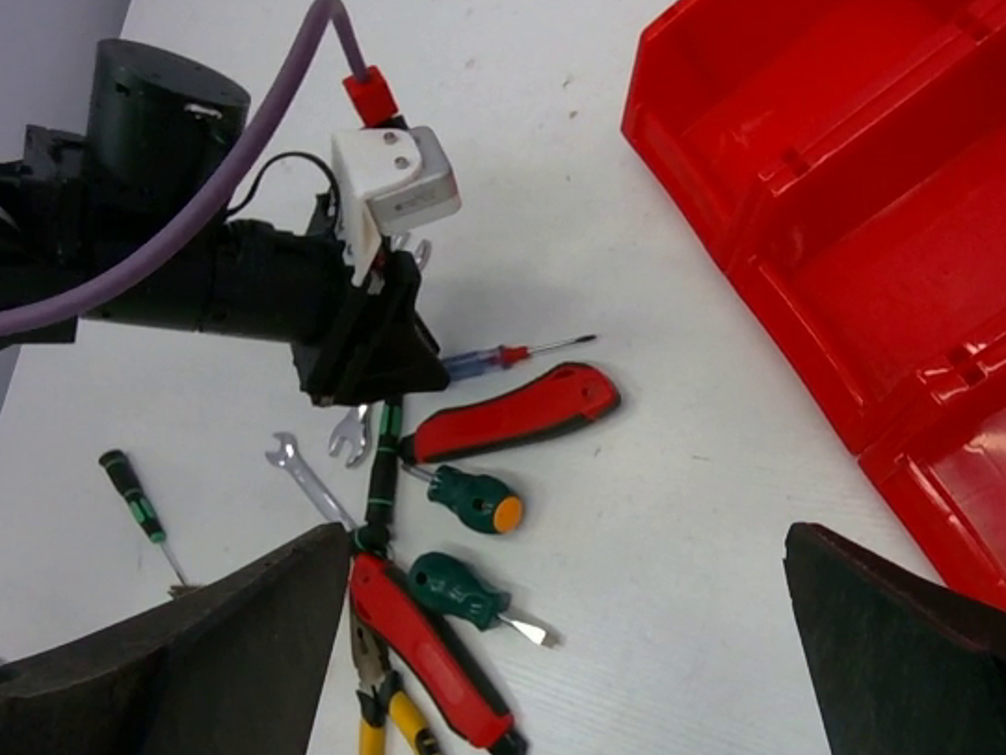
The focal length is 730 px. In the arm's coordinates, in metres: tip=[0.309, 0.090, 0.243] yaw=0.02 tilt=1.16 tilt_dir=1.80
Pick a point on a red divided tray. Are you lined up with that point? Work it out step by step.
Red divided tray: pixel (936, 218)
Where the gripper would land if it went straight down: (777, 591)
Gap right in the image ≈ 0.097 m
Gap up in the image ≈ 0.183 m
Image right, in the arm's axes = (cos(yaw), sin(yaw)) = (cos(0.02), sin(0.02)) = (1.000, 0.020)
Image up, in the arm's axes = (-sin(yaw), cos(yaw)) = (-0.020, 1.000)
Move = gap right × image right + gap up × image up = 0.097 × (1.000, 0.020) + 0.183 × (-0.020, 1.000) = (0.093, 0.185) m
Target = tip + move = (0.309, 0.090) + (0.093, 0.185) = (0.402, 0.275) m
Distance to move = √(0.093² + 0.185²) = 0.207 m
Lined up (within 0.02 m)? 0.207 ≥ 0.02, so no
